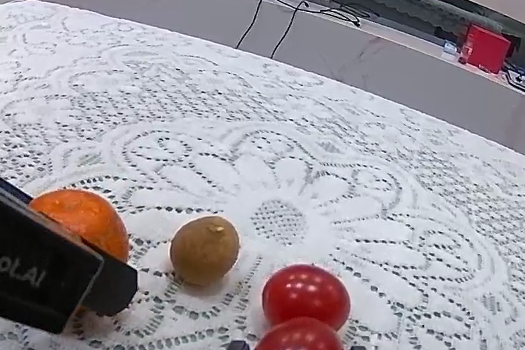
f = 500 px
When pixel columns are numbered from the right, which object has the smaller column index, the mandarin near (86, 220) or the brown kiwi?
The brown kiwi
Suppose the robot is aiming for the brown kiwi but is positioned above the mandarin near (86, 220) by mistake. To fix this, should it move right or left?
Right
